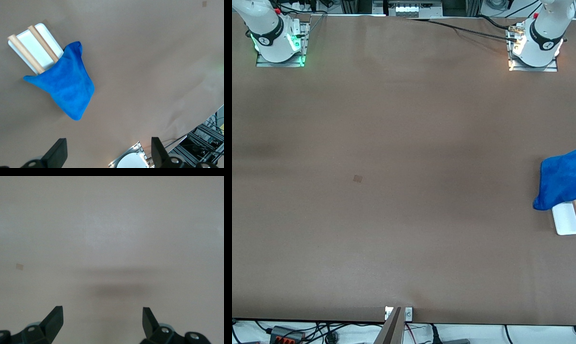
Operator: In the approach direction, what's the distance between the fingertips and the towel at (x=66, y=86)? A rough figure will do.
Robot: About 20 centimetres.
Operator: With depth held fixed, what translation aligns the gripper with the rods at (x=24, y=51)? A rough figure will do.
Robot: Left 19 centimetres, then up 12 centimetres.
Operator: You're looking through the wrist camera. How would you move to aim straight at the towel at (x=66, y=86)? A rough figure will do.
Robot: Left 12 centimetres, then up 4 centimetres.
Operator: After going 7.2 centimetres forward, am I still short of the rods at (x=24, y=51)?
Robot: Yes.
